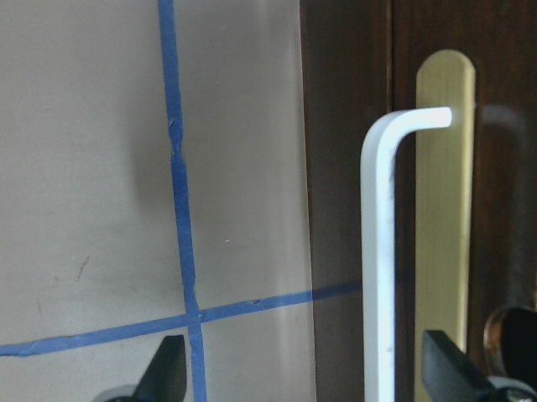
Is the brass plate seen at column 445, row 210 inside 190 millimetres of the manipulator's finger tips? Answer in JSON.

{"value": true}

